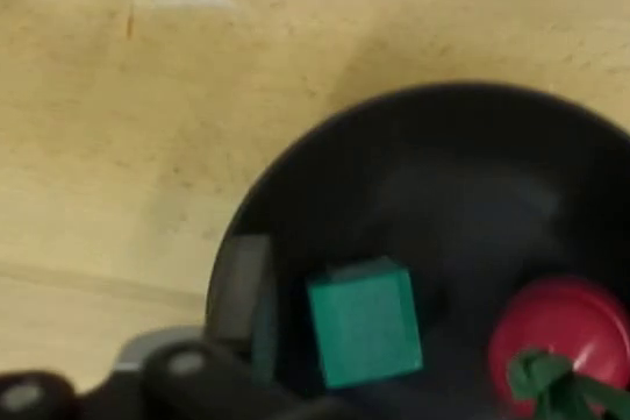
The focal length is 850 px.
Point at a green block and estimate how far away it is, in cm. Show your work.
Location: (369, 326)
Endpoints: (354, 264), (374, 380)
Apparent span = √((374 − 354)² + (380 − 264)²) = 118 px
Actual span ≈ 4.4 cm
Distance = focal length × actual span / apparent span = 850 × 4.4 / 118 = 31.7 cm
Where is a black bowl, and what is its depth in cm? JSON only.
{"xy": [451, 159], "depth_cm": 32.6}
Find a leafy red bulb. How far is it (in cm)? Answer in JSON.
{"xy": [563, 319], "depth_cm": 29.6}
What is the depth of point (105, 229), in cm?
35.0
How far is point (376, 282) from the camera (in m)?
0.314
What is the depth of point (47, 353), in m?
0.362
